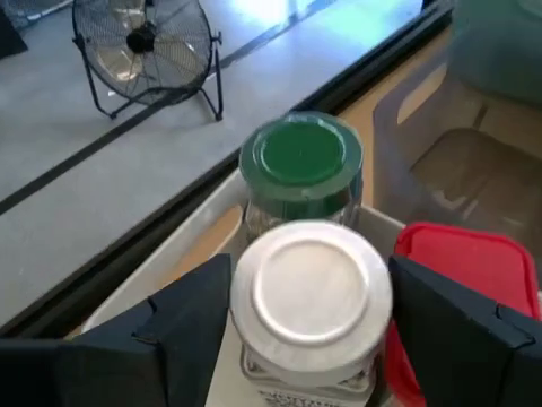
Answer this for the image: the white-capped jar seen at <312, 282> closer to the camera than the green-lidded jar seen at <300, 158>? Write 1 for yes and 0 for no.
1
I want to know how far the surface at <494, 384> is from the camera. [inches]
approximately 2.4 in
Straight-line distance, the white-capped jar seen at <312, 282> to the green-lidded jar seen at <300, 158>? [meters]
approximately 0.049 m
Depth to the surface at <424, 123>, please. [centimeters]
approximately 24.4 cm
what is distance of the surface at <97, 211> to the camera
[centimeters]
approximately 136.5 cm
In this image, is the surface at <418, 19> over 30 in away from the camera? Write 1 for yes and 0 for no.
0
